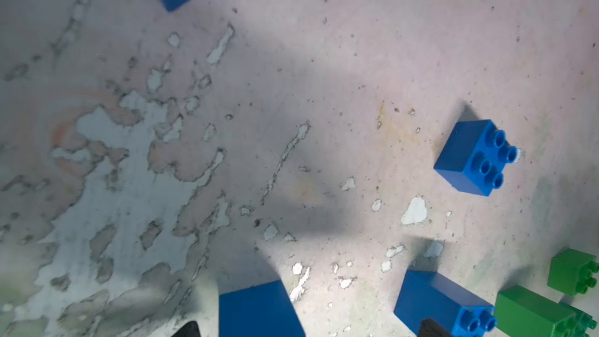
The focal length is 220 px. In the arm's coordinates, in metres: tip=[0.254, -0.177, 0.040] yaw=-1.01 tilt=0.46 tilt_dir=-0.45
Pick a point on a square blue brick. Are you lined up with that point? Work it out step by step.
Square blue brick: pixel (260, 331)
Spot straight below the gripper: (290, 285)
Gap right in the picture: about -0.021 m
Gap up in the picture: about 0.002 m
Picture right, in the arm's axes = (cos(yaw), sin(yaw)) = (cos(-1.01), sin(-1.01)) = (0.532, -0.847)
Picture up, in the arm's axes = (-sin(yaw), cos(yaw)) = (0.847, 0.532)
Move = gap right * picture right + gap up * picture up = -0.021 * (0.532, -0.847) + 0.002 * (0.847, 0.532) = (-0.009, 0.019) m
Goal = tip + move = (0.254, -0.177) + (-0.009, 0.019) = (0.245, -0.158) m
Length of the move = sqrt((-0.009)^2 + 0.019^2) = 0.021 m
Lined up (within 0.02 m)? 0.021 >= 0.02, so no
